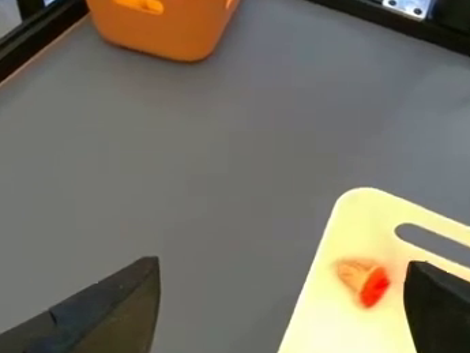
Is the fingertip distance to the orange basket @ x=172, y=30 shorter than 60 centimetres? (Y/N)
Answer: Y
